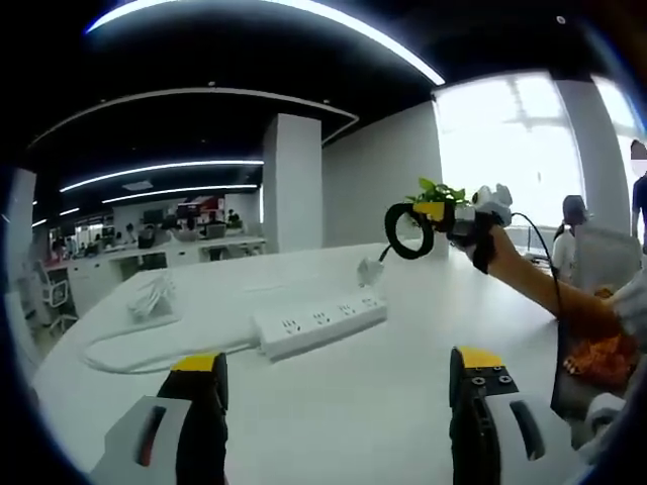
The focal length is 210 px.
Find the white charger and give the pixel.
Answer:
(371, 269)

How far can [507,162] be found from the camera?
1.530 m

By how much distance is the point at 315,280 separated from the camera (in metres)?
0.585

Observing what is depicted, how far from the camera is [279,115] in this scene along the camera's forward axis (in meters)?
2.489

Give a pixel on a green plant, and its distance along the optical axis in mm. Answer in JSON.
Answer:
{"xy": [437, 192], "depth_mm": 877}

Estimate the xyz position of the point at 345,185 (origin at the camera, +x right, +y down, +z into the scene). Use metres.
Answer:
(0.190, -1.194, 3.569)

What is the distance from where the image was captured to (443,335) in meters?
0.262

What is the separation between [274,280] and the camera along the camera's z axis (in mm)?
588

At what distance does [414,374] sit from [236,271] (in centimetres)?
68.4

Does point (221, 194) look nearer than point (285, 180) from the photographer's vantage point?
No

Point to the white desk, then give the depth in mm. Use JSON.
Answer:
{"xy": [364, 414], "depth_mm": 146}

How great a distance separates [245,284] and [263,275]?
109mm

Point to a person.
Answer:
(574, 217)

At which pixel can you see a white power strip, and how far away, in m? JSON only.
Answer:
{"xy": [318, 321], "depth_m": 0.279}

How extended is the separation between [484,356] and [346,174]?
3.730m

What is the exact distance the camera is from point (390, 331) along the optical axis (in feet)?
0.965

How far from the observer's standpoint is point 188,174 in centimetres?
401.2

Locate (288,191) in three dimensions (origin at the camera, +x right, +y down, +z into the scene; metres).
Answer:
(-0.609, -0.843, 2.736)

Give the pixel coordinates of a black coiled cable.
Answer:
[404,230]

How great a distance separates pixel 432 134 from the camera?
214.8cm

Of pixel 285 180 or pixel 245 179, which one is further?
pixel 245 179

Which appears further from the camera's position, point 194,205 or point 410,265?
point 194,205

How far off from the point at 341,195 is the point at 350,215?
437 mm
